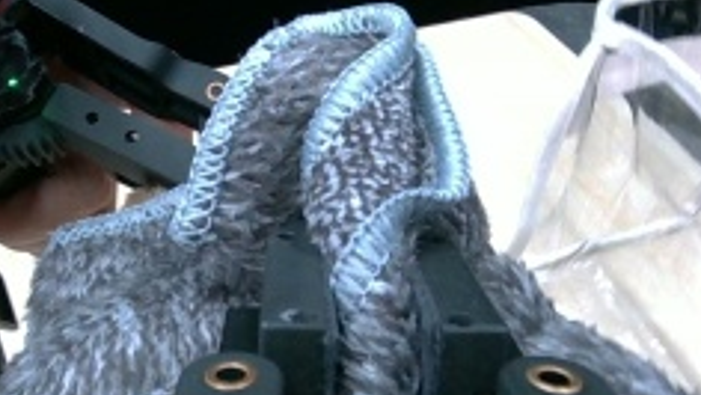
Ranking the spot at pixel 452,147 and the spot at pixel 393,354 by distance from the camera, which comes out farther?
the spot at pixel 452,147
I'd like the distance from the camera to the spot at pixel 666,179. I need it in centimetres.
54.3 centimetres
The spot at pixel 340,224 and the spot at pixel 616,369: distance, in centimetres?
4.3 centimetres
From where this photo was taken, how far away is the spot at pixel 616,369, in centimetres?
9.1 centimetres
What is the distance between the camera and the spot at pixel 340,224, in centimetres?
9.1 centimetres
Less than 6 centimetres between the lens and the spot at pixel 268,194?
no
How far away does the spot at pixel 325,280 sit from the point where this was shot, in centimetres?
8.5 centimetres
